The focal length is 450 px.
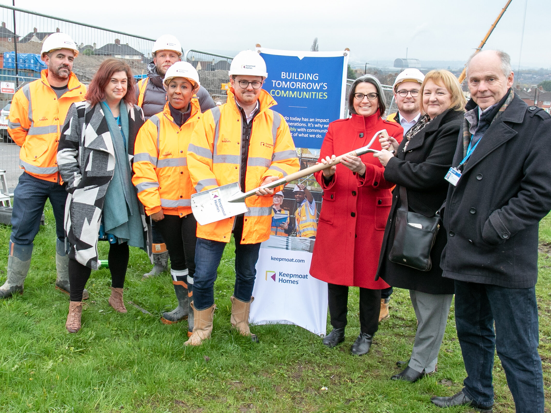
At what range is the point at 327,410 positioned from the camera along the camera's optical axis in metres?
3.05

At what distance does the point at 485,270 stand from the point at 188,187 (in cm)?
233

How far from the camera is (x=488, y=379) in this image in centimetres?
300

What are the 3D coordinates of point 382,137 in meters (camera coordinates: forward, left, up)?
(3.41, -0.81, 0.53)

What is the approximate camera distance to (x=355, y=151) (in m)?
3.35

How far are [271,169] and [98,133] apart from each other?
1405mm

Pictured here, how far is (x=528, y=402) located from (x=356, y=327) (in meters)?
1.97

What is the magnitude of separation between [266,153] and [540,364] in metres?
2.32

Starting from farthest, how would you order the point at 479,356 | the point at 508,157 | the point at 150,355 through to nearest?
1. the point at 150,355
2. the point at 479,356
3. the point at 508,157

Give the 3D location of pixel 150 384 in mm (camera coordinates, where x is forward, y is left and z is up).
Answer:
(3111, 849, -1211)

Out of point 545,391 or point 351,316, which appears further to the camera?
point 351,316

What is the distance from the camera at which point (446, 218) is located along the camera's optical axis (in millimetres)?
2813

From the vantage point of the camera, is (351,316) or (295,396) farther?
(351,316)

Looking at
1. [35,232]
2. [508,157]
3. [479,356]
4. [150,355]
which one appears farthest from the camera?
[35,232]

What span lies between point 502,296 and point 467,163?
2.59 feet

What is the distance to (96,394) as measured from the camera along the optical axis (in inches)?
116

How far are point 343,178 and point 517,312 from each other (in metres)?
1.60

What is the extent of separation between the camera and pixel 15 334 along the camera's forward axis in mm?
3554

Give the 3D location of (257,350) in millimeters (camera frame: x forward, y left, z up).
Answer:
(3784, 147, -1203)

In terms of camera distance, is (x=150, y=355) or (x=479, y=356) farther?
(x=150, y=355)

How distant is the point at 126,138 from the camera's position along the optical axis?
12.6 feet

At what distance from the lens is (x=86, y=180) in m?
3.62

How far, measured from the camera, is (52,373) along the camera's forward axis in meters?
3.10
